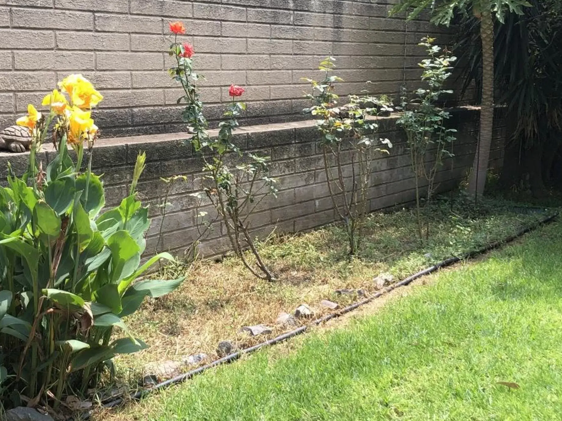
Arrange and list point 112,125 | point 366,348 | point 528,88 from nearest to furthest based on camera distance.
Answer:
1. point 366,348
2. point 112,125
3. point 528,88

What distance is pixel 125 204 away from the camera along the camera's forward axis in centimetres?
286

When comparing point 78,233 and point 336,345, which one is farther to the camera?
point 336,345

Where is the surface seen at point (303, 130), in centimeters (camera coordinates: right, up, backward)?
(19, 72, -551)

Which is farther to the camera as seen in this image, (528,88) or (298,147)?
(528,88)

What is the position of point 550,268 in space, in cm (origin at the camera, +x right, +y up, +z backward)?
(201, -43, -480)

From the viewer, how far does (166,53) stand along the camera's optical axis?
469 centimetres

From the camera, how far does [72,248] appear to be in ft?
8.37

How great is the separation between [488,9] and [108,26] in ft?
11.9

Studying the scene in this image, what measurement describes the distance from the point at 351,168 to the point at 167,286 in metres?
3.67

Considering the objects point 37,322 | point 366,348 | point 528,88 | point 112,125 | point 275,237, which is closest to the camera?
point 37,322

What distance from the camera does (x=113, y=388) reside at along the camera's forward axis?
288 centimetres

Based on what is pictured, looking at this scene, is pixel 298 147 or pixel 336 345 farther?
pixel 298 147

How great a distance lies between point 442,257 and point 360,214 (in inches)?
29.6

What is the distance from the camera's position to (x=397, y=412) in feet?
9.05

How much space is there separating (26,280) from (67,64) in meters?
2.05

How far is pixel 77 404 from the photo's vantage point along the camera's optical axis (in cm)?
267

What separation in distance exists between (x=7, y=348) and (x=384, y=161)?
4.61m

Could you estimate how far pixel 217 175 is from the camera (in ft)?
13.7

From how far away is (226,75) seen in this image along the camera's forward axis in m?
5.27

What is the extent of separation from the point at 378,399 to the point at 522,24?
526 centimetres

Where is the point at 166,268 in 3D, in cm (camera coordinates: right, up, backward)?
(-80, -40, -426)

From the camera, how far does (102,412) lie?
8.87ft
